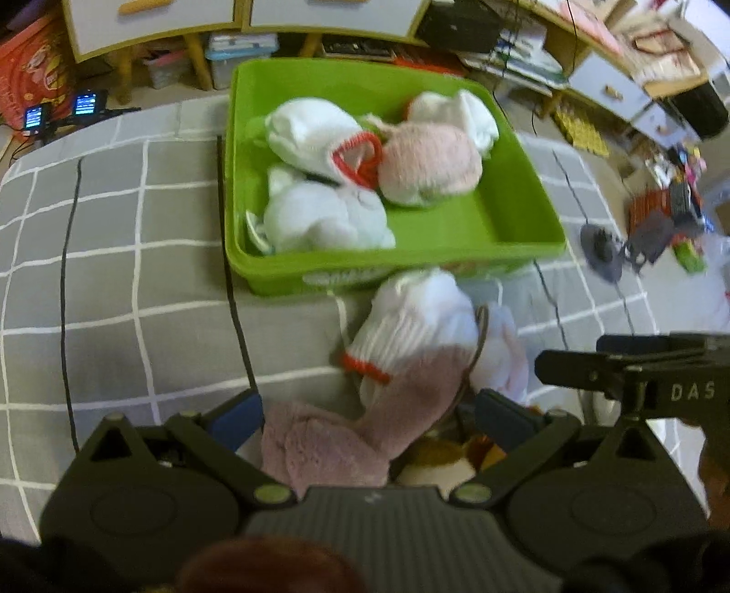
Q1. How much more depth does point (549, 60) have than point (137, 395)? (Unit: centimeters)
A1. 52.9

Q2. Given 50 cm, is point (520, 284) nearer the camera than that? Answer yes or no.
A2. Yes

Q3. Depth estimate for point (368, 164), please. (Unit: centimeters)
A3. 23.2

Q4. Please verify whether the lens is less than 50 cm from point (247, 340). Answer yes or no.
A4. Yes

